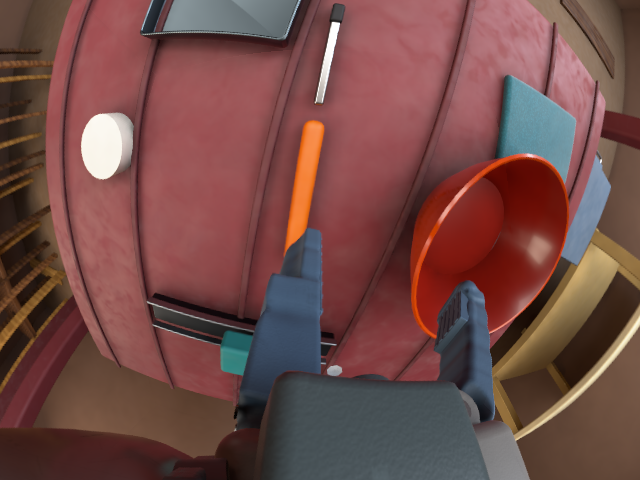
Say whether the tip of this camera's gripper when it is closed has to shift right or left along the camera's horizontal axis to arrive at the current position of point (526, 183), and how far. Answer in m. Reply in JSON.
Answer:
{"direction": "right", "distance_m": 0.238}

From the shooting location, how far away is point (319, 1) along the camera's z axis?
0.152 metres

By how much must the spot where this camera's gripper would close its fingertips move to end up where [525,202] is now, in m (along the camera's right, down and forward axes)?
(0.258, -0.055, 0.073)

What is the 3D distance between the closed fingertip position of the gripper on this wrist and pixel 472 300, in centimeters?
10.1

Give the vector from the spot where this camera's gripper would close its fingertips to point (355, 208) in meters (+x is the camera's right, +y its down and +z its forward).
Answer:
(0.041, -0.043, 0.111)

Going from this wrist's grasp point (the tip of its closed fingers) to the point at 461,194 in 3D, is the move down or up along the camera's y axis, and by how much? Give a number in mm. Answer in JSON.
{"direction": "up", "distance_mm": 42}

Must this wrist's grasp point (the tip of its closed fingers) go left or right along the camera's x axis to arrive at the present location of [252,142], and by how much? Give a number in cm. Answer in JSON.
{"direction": "left", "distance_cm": 6.5}

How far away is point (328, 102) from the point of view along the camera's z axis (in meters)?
0.209

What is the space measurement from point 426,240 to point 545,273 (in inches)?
8.53

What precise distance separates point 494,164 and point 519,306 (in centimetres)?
21.4

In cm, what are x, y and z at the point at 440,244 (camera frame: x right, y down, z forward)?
(15.1, 0.6, 28.0)

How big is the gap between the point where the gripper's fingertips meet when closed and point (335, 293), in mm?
177

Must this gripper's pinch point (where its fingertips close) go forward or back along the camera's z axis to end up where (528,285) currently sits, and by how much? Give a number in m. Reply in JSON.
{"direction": "forward", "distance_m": 0.085}

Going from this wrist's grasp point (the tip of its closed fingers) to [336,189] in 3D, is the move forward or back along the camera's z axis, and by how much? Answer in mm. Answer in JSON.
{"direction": "forward", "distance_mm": 100}

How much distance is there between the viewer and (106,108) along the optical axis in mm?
181

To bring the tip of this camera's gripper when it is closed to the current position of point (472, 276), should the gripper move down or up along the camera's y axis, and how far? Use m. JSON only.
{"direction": "down", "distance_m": 0.043}

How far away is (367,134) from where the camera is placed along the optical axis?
0.225 metres

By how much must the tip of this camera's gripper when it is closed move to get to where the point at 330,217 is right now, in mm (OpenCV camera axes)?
(14, -33, 115)

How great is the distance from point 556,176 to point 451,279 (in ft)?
0.637

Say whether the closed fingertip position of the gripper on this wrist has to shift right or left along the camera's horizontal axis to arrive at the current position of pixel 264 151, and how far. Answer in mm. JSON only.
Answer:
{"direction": "left", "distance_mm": 51}
